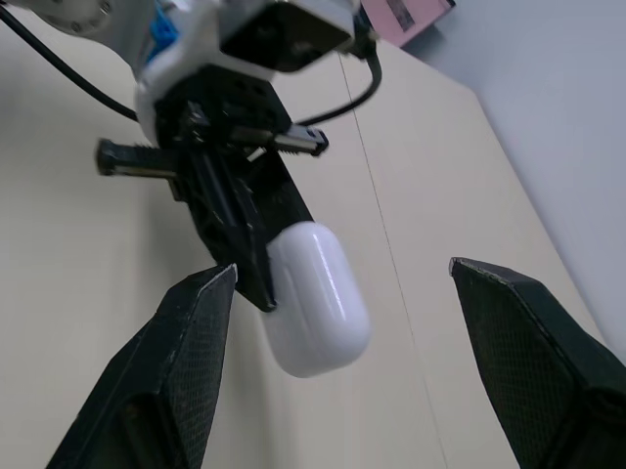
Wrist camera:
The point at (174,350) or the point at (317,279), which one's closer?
point at (174,350)
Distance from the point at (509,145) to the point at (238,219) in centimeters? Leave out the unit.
76.4
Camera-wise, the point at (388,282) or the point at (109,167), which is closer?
point at (109,167)
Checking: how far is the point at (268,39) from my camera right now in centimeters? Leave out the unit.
13.6
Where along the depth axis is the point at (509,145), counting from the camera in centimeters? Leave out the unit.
75.2
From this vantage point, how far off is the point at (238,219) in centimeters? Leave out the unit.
13.7
